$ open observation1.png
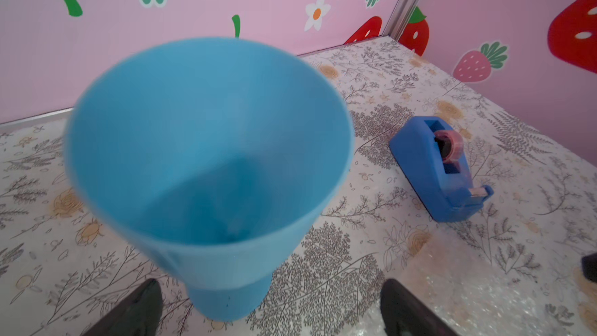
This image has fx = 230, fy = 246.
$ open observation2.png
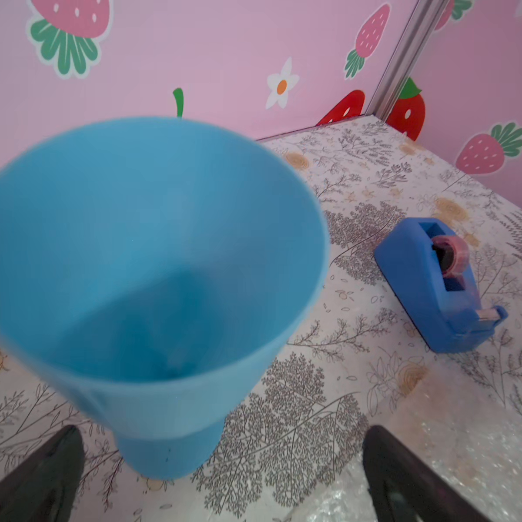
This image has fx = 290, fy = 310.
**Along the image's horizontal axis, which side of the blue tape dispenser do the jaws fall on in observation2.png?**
left

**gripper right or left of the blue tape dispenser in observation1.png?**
left

